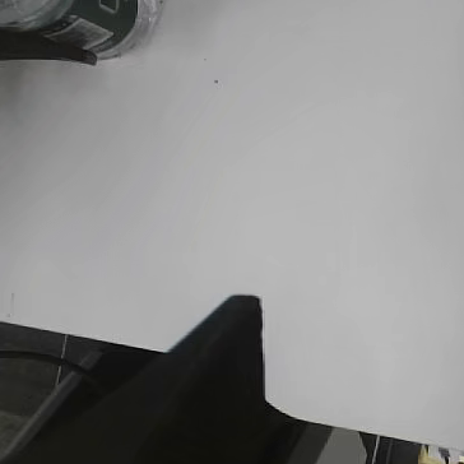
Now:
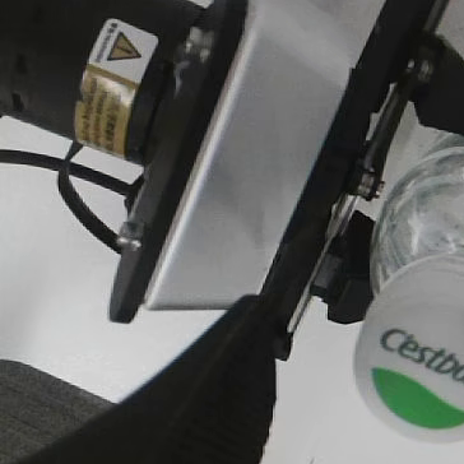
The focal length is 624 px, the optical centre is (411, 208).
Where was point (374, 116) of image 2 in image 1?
out of view
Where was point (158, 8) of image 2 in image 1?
out of view
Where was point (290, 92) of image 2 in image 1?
out of view
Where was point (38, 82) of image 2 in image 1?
out of view
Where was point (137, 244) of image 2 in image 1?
out of view
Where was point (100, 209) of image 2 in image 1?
out of view
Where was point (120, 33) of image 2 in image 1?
out of view
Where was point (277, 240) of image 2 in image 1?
out of view
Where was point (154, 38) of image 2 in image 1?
out of view
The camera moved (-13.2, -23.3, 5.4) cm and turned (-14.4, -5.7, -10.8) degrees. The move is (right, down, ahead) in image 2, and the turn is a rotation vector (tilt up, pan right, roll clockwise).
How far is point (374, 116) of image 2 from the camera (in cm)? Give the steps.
Same point in image 1: out of view, so can't triangulate
Depth ≈ 21.2 cm
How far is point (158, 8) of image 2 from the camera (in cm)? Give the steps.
Same point in image 1: out of view, so can't triangulate
Depth ≈ 18.8 cm
